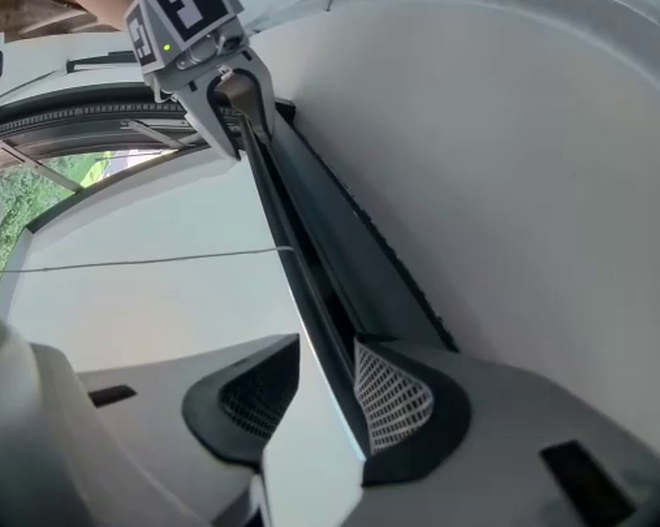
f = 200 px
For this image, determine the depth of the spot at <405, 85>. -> 0.173 m
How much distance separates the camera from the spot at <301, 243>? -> 0.161 m
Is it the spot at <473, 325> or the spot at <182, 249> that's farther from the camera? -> the spot at <182, 249>
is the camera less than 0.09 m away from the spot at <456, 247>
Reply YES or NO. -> NO
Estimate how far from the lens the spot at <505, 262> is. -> 0.139 m
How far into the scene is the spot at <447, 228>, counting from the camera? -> 0.181 m
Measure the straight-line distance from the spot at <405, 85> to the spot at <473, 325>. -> 0.283 m
